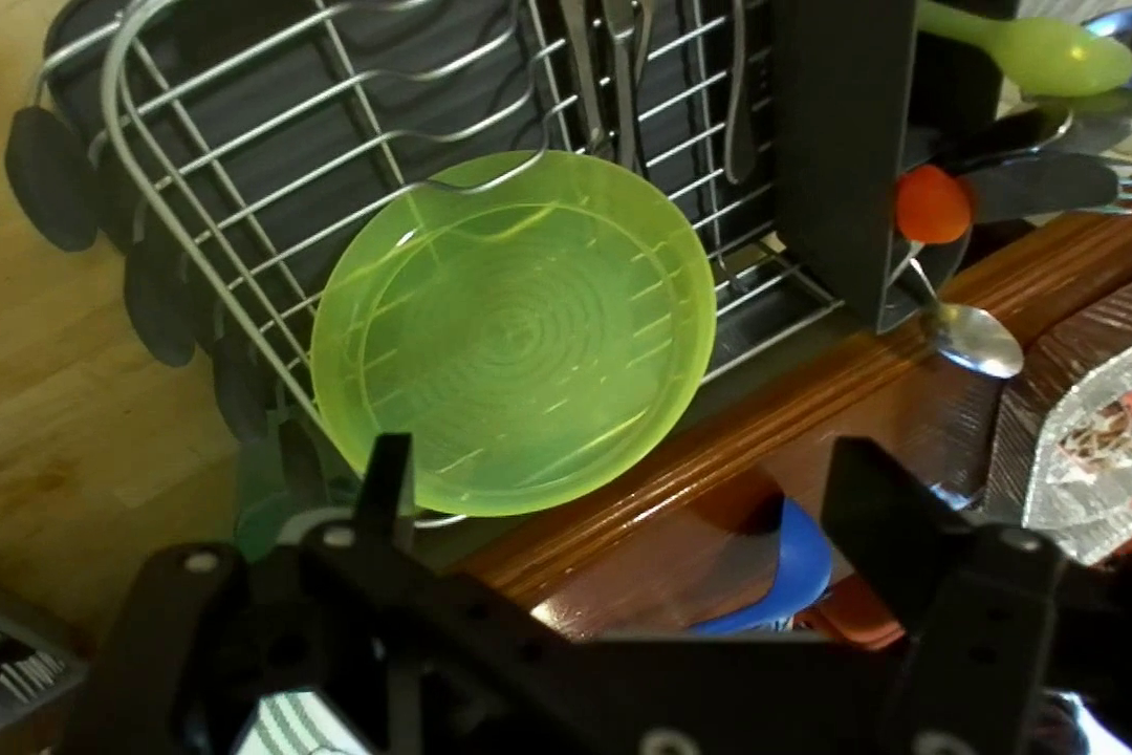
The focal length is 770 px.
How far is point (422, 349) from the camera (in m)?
0.374
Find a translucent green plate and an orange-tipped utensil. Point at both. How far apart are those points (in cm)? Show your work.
Translucent green plate: pixel (518, 326), depth ~ 36.4 cm
Orange-tipped utensil: pixel (934, 205), depth ~ 35.1 cm
Gap in the image plane ~ 19.7 cm
Depth gap = 36.4 - 35.1 = 1.3 cm
Straight-line distance = sqrt(gap in the image plane**2 + depth gap**2) = sqrt(19.7**2 + 1.3**2) = 19.7 cm
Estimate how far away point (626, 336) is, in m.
0.344
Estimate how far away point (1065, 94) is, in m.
0.328
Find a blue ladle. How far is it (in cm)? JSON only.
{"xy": [796, 561], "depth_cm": 49.2}
